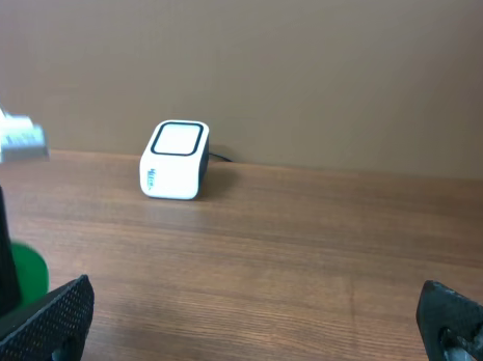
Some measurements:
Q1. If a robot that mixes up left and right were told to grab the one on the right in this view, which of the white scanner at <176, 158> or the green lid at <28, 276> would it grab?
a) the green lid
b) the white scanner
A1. a)

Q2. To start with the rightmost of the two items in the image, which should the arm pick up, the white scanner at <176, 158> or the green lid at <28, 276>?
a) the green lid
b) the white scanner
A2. b)

